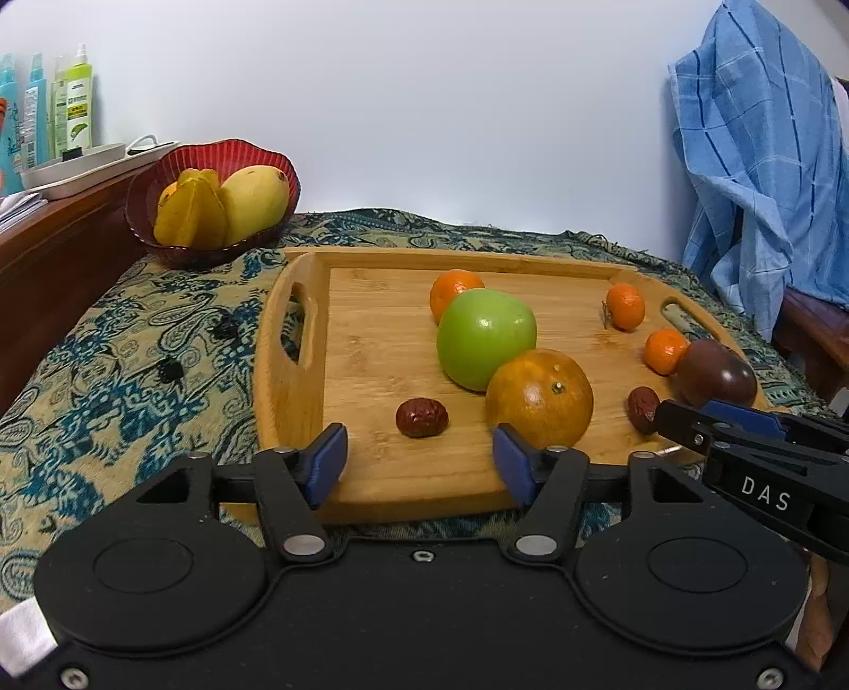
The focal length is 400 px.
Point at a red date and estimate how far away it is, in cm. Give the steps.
Pixel: (419, 417)
Edges: (395, 417), (448, 417)
Size in pixels = 448 - 395 = 53 px
Actual size ≈ 2.7 cm
Distance = focal length × actual size / size in pixels = 400 × 2.7 / 53 = 20.4 cm
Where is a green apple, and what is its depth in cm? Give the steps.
Pixel: (484, 327)
Edges: (442, 368), (520, 300)
Size in pixels = √((520 - 442)² + (368 - 300)²) = 103 px
Actual size ≈ 5.9 cm
Distance = focal length × actual size / size in pixels = 400 × 5.9 / 103 = 22.9 cm
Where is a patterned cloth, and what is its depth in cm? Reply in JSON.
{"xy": [107, 408], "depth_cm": 19.5}
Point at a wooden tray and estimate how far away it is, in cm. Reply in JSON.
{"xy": [370, 329], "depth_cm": 28.1}
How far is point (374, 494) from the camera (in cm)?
14.9
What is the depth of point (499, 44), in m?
0.51
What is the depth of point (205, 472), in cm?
8.2
